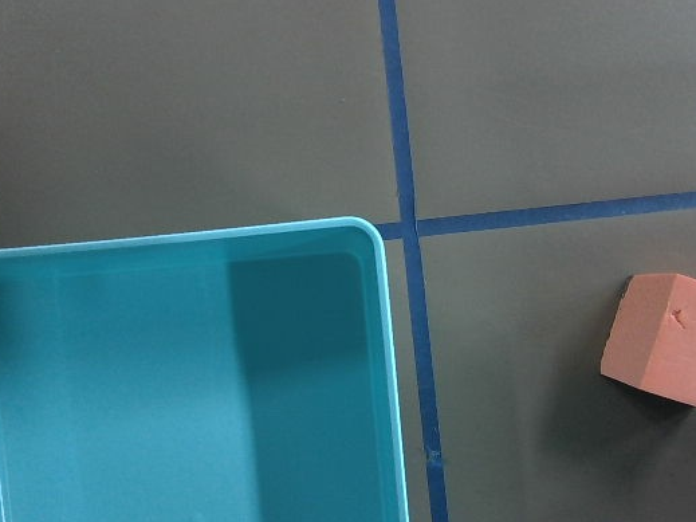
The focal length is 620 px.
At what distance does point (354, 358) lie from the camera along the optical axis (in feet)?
1.196

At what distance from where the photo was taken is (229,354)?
36.6cm

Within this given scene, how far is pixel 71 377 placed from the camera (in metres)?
0.368

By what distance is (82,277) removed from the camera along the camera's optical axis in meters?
0.369

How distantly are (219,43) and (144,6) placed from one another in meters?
0.049

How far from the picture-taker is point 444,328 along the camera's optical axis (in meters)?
0.365

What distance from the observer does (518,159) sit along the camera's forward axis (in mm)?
366

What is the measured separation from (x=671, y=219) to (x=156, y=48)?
1.045 ft

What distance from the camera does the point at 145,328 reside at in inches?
14.47

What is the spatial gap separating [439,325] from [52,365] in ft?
0.746

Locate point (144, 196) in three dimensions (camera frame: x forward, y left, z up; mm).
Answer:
(371, 119, 38)

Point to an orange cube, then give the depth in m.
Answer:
(695, 345), 0.304 m

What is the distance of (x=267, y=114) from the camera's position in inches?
14.57

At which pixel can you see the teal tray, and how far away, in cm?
[140, 413], 36.6 cm

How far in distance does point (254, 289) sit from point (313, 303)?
0.117ft

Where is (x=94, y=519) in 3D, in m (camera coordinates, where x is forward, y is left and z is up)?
(0.366, 0.149, -0.152)
